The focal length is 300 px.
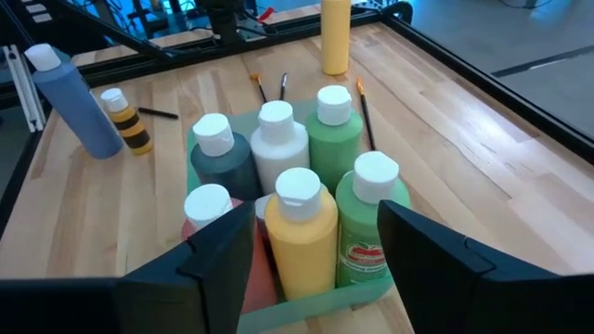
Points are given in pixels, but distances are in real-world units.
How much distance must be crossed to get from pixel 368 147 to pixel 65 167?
0.45 meters

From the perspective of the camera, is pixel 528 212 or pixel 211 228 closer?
pixel 211 228

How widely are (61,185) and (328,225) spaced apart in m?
0.42

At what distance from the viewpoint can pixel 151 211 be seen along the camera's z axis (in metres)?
0.38

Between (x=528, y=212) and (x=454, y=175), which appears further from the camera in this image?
(x=454, y=175)

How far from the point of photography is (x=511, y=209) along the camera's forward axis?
34.4cm

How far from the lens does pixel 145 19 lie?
2.59m

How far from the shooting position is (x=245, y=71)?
0.61 meters

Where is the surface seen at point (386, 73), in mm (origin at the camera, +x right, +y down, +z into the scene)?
(169, -169, 561)

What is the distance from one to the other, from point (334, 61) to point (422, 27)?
8.127 feet

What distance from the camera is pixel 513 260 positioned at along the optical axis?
0.07 meters

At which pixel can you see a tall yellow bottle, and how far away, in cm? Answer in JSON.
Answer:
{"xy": [334, 38], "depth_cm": 52.2}

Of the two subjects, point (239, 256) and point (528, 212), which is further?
point (528, 212)

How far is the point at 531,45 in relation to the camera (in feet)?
7.32

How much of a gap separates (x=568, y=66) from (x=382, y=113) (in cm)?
236.5

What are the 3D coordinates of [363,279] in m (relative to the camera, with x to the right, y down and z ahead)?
(0.055, 0.093, 0.245)

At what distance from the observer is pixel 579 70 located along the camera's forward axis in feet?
6.48

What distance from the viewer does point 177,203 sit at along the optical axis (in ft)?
1.27
